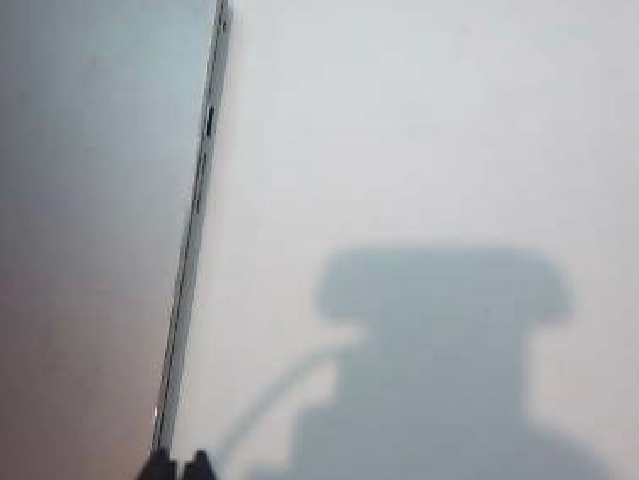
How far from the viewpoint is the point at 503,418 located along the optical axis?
0.284m

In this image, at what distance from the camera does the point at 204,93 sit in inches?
12.09

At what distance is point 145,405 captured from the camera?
11.20 inches

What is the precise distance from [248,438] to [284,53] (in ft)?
0.524

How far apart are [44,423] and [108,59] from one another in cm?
14.9

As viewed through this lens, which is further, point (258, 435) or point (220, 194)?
point (220, 194)

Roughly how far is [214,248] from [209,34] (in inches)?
3.51

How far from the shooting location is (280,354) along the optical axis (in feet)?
0.984

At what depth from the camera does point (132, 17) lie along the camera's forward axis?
0.318 meters

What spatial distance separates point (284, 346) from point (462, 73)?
0.429 ft

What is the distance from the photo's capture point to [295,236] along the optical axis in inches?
12.16

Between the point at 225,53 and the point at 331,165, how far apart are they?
0.234ft

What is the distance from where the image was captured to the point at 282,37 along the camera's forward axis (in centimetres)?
32.9

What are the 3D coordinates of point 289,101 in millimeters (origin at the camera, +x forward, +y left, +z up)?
(322, 13, 59)

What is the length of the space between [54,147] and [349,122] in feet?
0.406

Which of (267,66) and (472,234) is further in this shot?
(267,66)

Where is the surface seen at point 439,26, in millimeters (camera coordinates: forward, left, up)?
(319, -50, 89)

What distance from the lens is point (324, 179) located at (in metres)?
0.312

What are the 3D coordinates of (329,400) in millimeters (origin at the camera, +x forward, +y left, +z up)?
(294, -3, -60)

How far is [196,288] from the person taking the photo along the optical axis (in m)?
0.311

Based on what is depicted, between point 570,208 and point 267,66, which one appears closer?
point 570,208
